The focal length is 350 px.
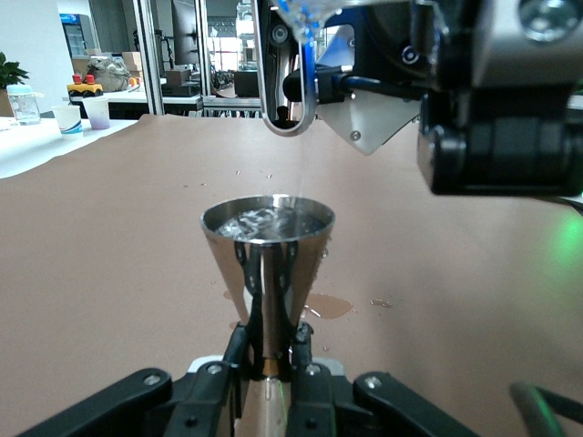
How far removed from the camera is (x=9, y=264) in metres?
0.391

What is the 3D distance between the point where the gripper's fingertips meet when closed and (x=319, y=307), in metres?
0.177

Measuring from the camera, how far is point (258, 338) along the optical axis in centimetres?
13.0

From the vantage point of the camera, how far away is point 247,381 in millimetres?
145

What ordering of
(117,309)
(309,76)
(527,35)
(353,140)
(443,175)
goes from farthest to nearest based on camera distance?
(117,309), (353,140), (309,76), (443,175), (527,35)

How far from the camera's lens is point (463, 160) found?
0.388ft

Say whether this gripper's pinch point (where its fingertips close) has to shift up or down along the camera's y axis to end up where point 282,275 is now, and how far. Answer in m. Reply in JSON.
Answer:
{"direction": "up", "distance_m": 0.046}

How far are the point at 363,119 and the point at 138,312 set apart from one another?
10.26 inches

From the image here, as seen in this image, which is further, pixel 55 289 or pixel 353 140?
pixel 55 289

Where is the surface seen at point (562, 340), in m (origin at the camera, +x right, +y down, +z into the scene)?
(0.231, 0.102, 0.302)

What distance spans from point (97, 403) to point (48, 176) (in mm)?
714

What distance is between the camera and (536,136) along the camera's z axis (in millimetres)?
109

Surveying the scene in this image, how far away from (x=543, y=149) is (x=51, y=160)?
34.78 inches

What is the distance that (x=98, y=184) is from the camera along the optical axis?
2.064ft

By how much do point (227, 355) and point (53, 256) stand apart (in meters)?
0.377

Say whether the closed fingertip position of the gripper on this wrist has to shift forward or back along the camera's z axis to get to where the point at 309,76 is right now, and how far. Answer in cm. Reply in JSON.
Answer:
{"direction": "forward", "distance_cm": 3.3}

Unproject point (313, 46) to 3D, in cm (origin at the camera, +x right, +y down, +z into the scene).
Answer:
(1.1, -9.6, 19.2)

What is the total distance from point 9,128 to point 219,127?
0.625m

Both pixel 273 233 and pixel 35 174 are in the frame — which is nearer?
pixel 273 233

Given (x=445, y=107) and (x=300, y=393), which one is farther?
(x=445, y=107)

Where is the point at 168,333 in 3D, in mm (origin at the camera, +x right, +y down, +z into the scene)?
(-108, 96, 302)

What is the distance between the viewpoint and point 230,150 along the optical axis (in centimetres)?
84.6

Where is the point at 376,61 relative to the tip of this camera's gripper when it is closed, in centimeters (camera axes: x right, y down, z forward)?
(5.5, -15.0, 2.7)

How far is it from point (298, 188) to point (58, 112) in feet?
2.459

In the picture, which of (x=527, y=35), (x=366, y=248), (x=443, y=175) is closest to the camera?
(x=527, y=35)

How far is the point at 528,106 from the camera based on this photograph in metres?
0.106

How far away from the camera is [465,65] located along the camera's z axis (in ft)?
0.353
